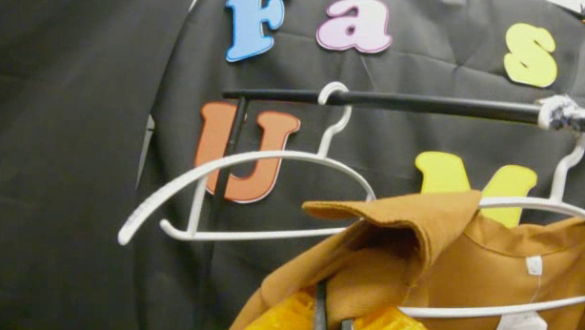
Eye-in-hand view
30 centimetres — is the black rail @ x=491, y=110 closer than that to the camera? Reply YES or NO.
YES
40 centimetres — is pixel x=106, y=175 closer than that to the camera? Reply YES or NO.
NO
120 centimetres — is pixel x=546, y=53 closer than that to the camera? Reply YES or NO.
YES
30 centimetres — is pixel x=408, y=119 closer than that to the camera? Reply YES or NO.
NO
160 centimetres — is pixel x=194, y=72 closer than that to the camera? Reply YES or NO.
YES
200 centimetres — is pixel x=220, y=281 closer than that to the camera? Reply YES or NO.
YES
